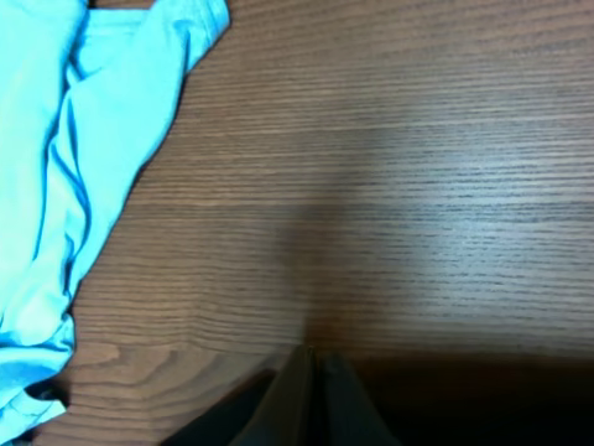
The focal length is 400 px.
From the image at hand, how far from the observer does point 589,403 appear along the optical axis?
0.664 feet

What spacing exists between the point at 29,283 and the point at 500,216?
0.28 meters

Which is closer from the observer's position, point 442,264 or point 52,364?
point 442,264

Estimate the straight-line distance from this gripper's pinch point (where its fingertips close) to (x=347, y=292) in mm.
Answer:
137

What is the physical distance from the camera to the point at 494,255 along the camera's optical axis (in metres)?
0.21

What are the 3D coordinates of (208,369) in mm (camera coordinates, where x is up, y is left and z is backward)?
(-90, 54, -249)

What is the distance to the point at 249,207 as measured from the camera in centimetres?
24.1

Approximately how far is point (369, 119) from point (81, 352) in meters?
0.23

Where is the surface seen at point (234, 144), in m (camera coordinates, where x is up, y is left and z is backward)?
(0.047, 0.037, -0.242)

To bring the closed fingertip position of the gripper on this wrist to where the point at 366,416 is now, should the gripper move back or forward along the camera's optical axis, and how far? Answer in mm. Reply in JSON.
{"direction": "back", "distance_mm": 31}

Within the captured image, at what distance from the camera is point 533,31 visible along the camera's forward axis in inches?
8.06

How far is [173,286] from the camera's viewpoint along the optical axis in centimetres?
25.3

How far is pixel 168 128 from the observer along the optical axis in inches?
9.86

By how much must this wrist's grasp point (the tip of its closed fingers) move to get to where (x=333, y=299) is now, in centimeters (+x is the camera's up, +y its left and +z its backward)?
(-1.0, -1.7, -13.6)

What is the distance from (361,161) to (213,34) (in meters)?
0.11

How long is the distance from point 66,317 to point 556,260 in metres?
0.29

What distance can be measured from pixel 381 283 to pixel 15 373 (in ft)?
0.75

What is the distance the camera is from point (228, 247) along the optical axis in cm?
24.5

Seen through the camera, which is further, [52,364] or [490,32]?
[52,364]

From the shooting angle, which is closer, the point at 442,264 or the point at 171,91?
the point at 442,264

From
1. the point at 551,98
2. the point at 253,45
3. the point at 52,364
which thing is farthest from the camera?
the point at 52,364

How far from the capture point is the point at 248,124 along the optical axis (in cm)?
24.0

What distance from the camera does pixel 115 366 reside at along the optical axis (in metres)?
0.26

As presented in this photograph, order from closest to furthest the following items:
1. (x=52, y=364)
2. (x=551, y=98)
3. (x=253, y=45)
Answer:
(x=551, y=98) < (x=253, y=45) < (x=52, y=364)

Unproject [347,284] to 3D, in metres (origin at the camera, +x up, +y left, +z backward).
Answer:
(-0.035, -0.029, -0.229)

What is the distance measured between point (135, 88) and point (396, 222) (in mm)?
172

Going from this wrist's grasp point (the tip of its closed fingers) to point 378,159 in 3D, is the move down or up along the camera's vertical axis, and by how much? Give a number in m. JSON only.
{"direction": "up", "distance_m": 0.070}
